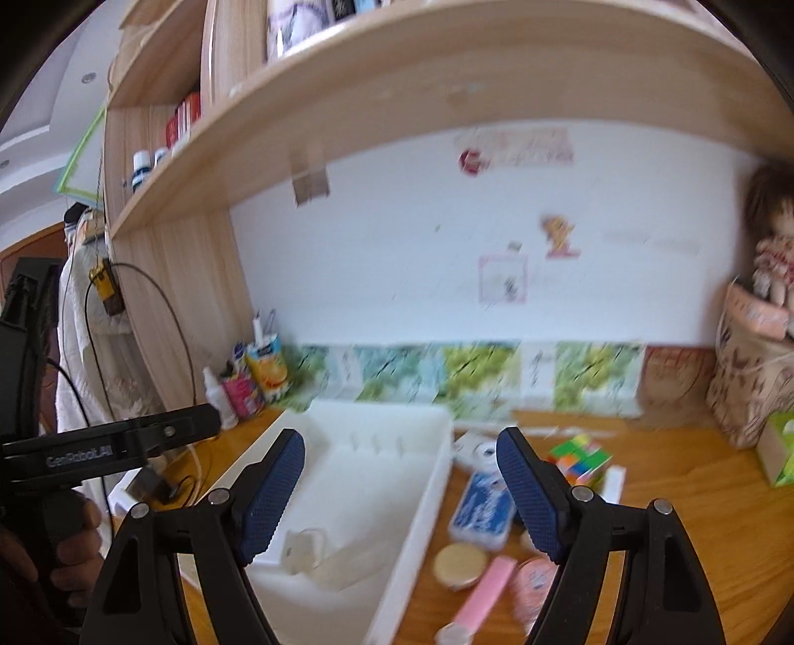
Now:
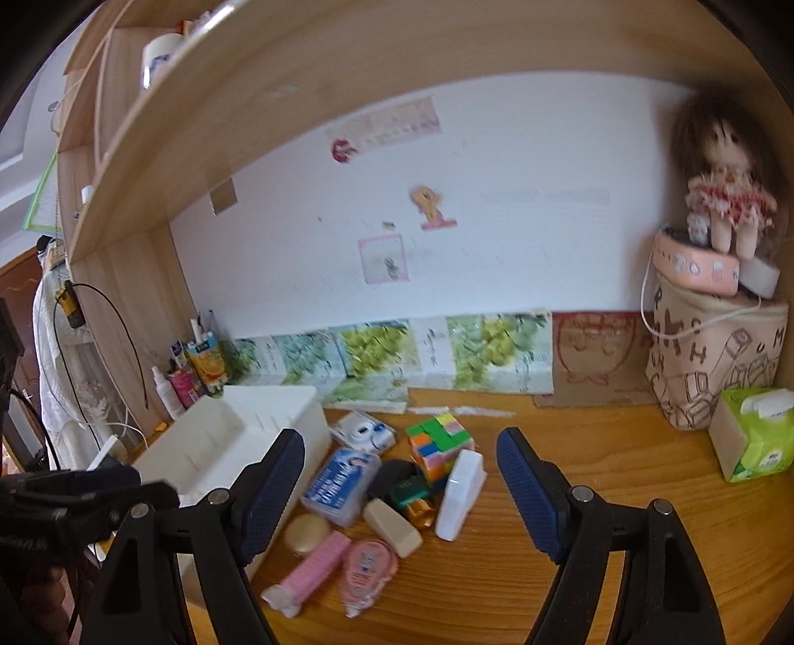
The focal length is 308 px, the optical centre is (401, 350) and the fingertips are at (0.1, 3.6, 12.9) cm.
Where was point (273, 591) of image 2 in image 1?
[449, 630]
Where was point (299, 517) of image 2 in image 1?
[445, 548]
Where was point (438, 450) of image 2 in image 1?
[588, 469]
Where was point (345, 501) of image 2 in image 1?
[504, 525]
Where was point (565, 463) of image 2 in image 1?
[661, 475]
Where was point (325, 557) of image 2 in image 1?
[494, 584]
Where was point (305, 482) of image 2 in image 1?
[434, 509]
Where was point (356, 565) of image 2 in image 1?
[528, 586]
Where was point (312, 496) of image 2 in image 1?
[465, 525]
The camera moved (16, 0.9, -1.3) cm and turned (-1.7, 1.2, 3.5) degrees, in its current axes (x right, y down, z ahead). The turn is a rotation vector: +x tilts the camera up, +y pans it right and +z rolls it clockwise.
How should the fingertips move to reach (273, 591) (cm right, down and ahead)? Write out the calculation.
Same point in image 1: (449, 630)
Lens distortion: too large to triangulate
Estimated depth ≈ 19.1 cm
Right of the camera ≈ -11.3 cm
Down from the camera ≈ 21.3 cm
From the fingertips = (right, down, depth) − fingertips = (-11.3, 21.3, 19.1) − (0.1, 3.6, 12.9) = (-11.4, 17.7, 6.2) cm
Would the fingertips close on that exact spot? no
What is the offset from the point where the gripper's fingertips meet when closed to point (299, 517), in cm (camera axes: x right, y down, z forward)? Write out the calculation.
Same point in image 1: (445, 548)
Lens distortion: too large to triangulate
Estimated depth ≈ 28.6 cm
Right of the camera ≈ -11.1 cm
Down from the camera ≈ 18.1 cm
From the fingertips = (right, down, depth) − fingertips = (-11.1, 18.1, 28.6) − (0.1, 3.6, 12.9) = (-11.2, 14.5, 15.7) cm
Would the fingertips close on that exact spot? no
